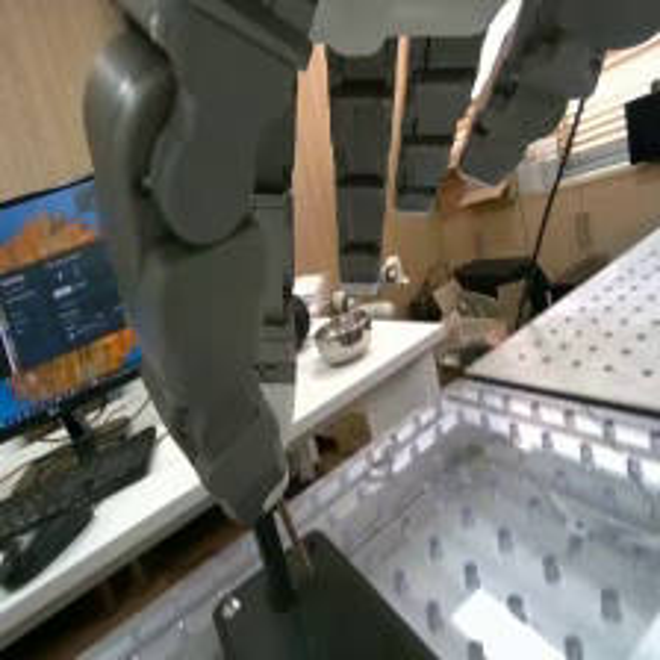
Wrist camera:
> quick one: does the monitor move right or left to get to the rounded silver metal bowl at pixel <343, 340>?
right
> The rounded silver metal bowl at pixel <343, 340> wider than 20 centimetres?
no
